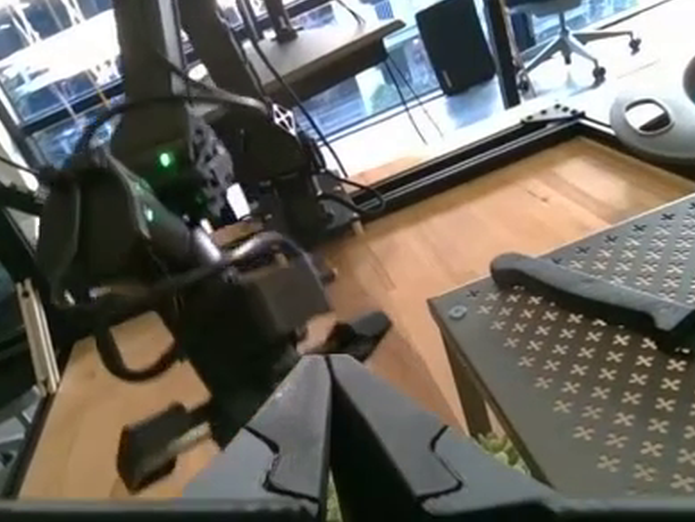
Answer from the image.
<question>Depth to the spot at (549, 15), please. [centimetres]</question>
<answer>357.3</answer>
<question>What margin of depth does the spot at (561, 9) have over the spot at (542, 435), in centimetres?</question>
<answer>331.8</answer>
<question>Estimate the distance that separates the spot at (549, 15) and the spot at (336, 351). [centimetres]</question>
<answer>373.0</answer>
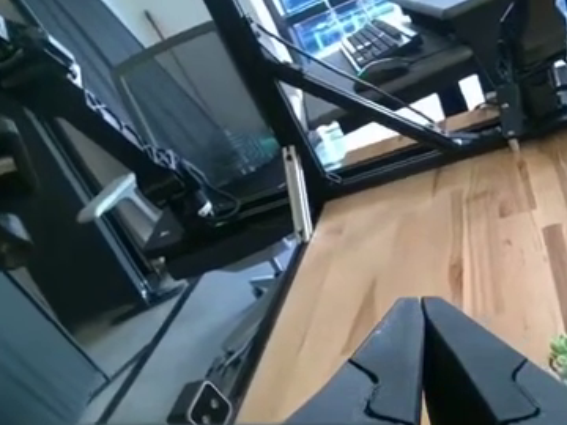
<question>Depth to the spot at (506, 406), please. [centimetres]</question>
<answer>5.7</answer>
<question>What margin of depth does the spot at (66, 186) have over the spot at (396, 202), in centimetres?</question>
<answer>199.1</answer>
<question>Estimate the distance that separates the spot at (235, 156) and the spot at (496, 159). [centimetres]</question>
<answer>154.0</answer>
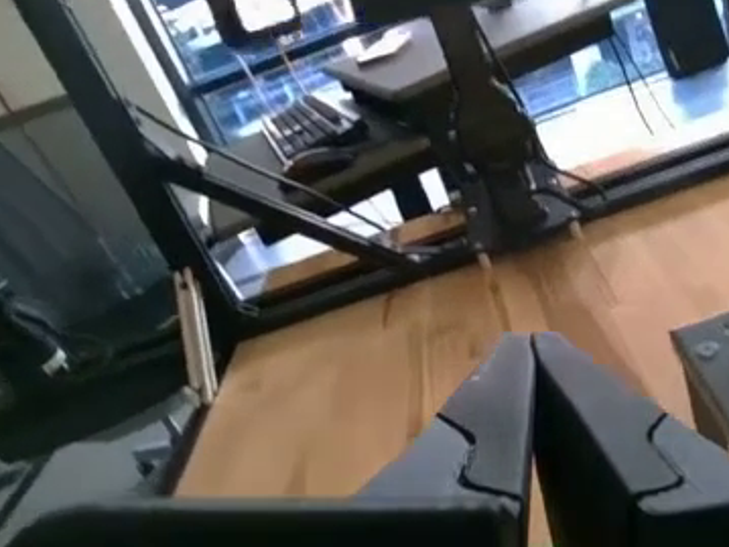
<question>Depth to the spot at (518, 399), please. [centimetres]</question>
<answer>7.7</answer>
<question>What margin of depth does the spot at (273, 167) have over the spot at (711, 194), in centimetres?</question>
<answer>49.6</answer>
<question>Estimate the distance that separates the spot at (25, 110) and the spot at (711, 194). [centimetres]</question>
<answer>176.0</answer>
